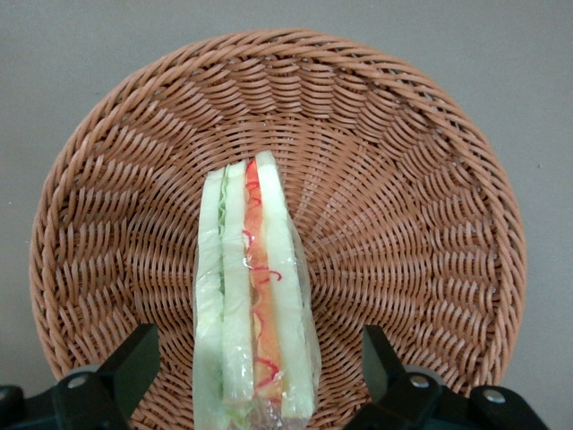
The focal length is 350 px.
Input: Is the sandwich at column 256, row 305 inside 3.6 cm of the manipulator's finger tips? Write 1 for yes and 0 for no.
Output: 1
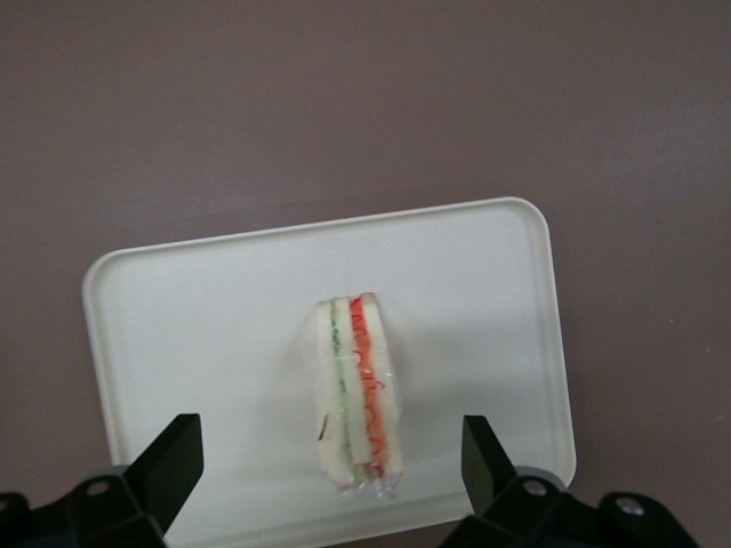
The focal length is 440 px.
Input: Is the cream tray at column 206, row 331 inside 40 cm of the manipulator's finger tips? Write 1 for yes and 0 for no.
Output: 1
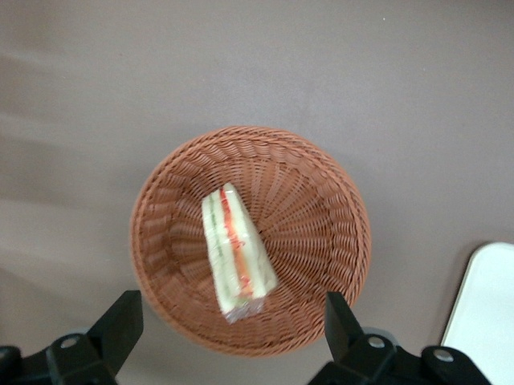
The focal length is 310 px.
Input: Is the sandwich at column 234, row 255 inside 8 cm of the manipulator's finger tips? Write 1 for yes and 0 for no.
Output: 0
